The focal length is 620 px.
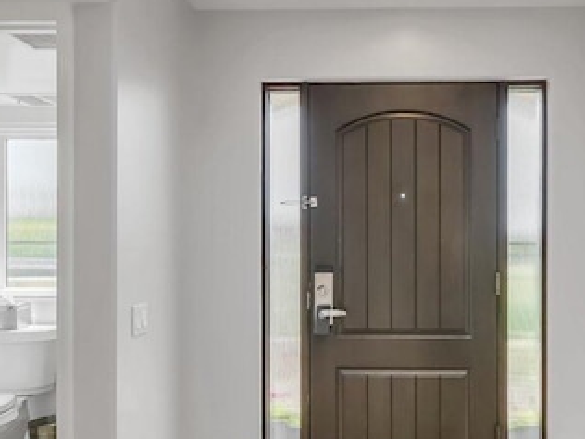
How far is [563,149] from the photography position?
2.81 m

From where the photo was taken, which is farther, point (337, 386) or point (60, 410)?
point (337, 386)

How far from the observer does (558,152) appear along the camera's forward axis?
2.81 metres

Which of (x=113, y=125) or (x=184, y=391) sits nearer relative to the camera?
(x=113, y=125)

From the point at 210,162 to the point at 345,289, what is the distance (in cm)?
90

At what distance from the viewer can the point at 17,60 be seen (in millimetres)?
3314

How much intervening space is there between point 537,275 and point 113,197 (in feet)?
6.39

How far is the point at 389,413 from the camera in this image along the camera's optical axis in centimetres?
296

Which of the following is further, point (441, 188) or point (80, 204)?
point (441, 188)

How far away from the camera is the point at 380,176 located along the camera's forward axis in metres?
3.00

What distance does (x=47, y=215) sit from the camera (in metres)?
4.27

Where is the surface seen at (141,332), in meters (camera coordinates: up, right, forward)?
(-0.44, -0.57, 2.48)

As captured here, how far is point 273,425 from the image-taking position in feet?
10.2

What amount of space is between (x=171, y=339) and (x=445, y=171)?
1.50 metres

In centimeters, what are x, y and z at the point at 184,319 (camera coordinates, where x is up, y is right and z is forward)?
(-49, -50, 304)

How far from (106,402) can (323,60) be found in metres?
1.80

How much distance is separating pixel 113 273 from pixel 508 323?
182 cm

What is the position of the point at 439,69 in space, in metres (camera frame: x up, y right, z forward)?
(0.71, 0.71, 2.92)

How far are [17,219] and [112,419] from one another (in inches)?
96.2

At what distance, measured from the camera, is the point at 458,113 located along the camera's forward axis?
2945 mm

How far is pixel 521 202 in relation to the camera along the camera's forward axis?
2.93 metres
